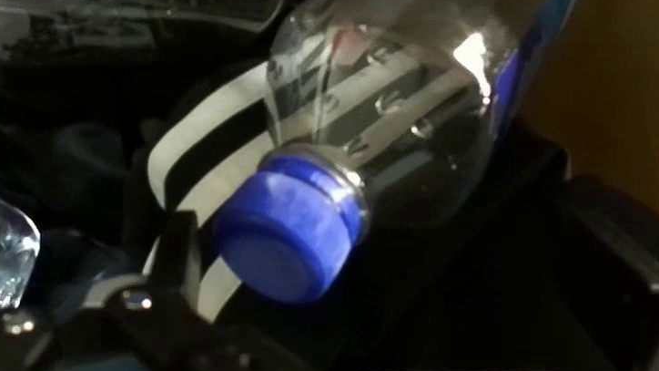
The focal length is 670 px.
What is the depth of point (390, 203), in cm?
17.5
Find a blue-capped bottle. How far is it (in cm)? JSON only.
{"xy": [405, 57], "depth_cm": 16.2}
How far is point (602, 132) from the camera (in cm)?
24.1
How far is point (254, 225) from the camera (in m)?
0.15
